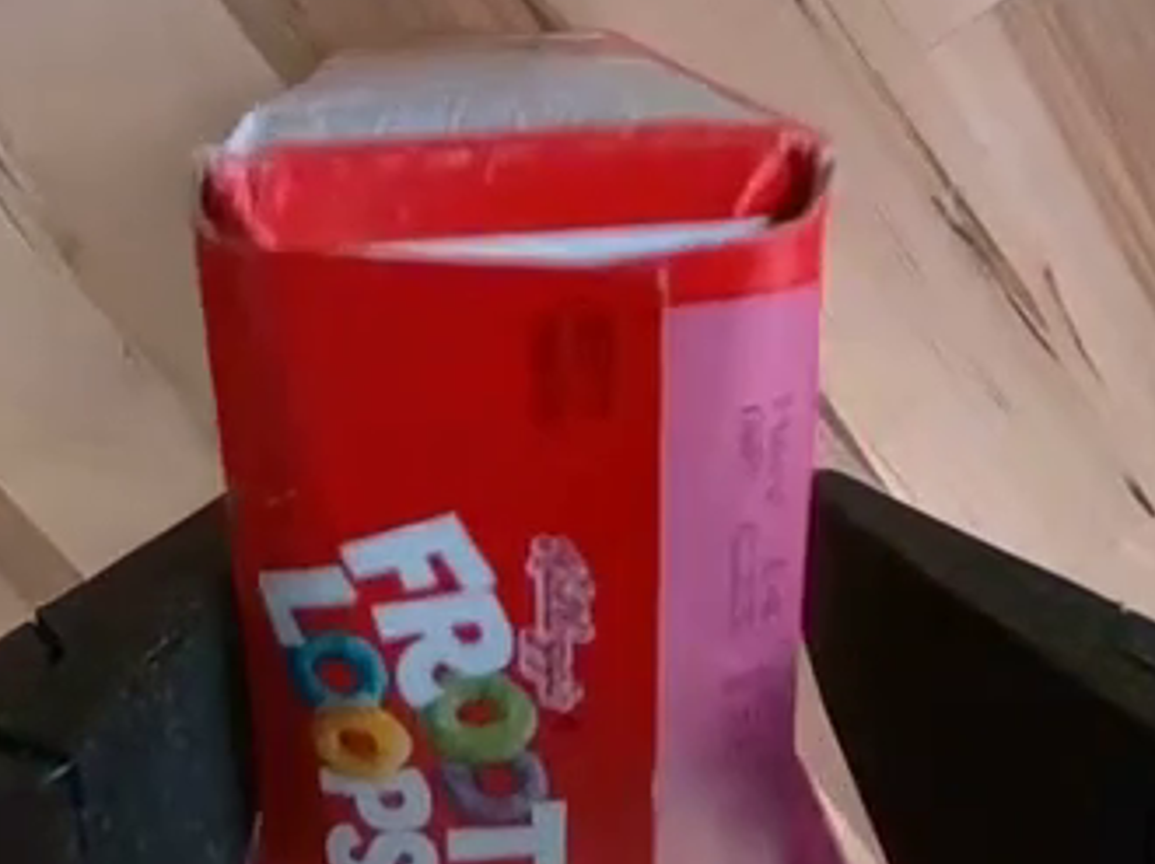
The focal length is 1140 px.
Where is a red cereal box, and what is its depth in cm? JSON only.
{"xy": [516, 215], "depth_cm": 7.0}
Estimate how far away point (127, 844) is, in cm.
6.5
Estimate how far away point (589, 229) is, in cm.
7.1
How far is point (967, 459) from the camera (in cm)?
20.9
